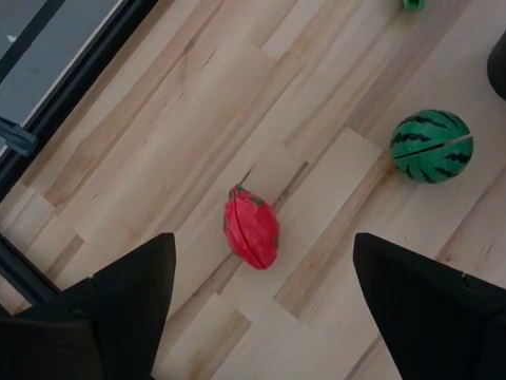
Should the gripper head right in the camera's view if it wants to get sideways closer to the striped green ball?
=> yes
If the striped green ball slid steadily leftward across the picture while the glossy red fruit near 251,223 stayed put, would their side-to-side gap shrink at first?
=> yes
